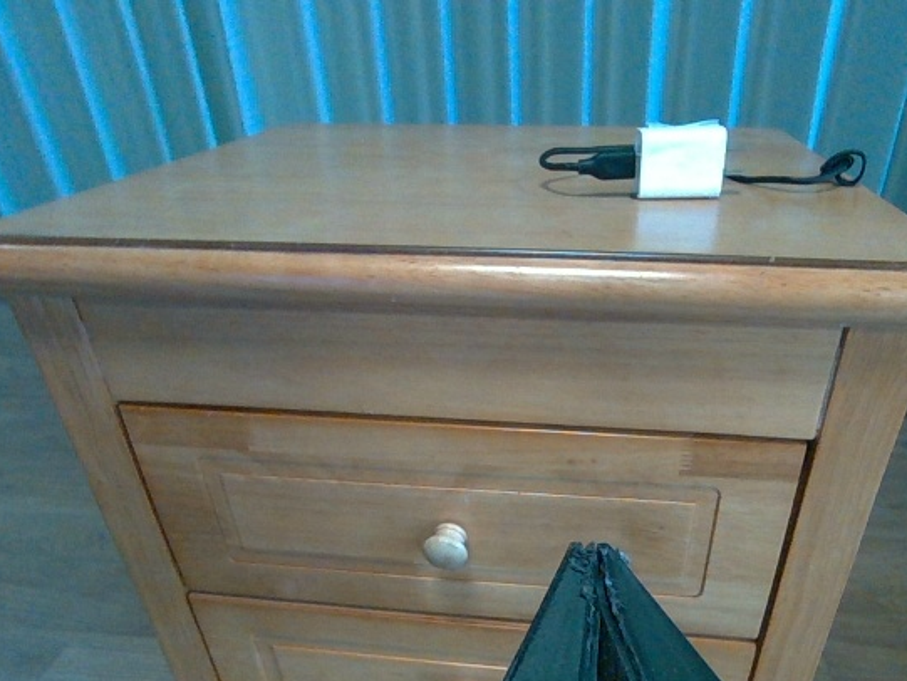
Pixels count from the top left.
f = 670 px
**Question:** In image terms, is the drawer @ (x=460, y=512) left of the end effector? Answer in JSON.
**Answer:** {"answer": true}

